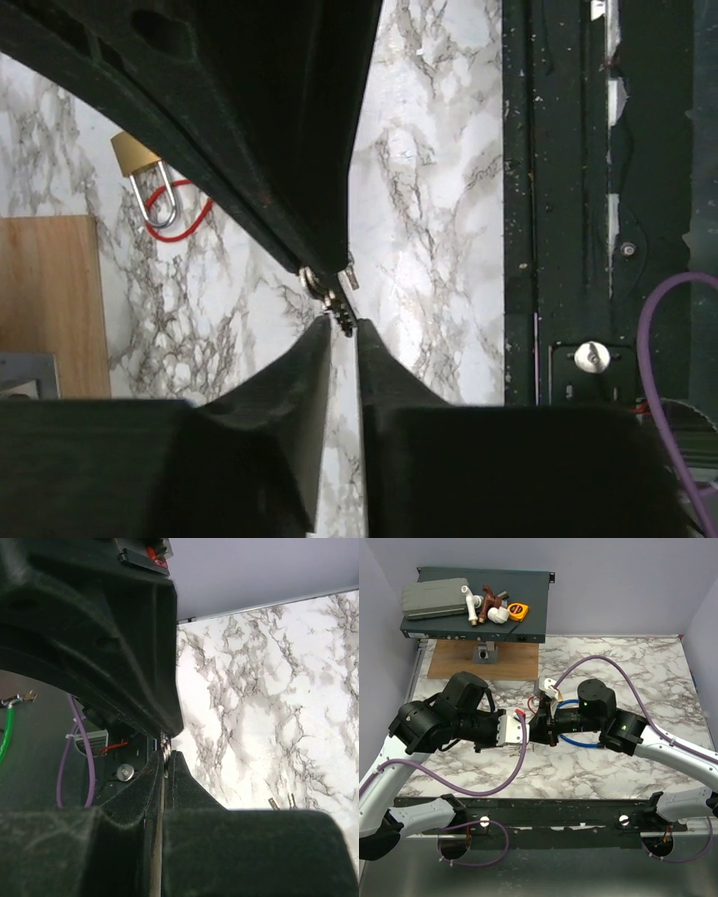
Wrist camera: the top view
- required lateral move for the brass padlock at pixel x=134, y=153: left
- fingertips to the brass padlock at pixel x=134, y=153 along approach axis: 0.325 m
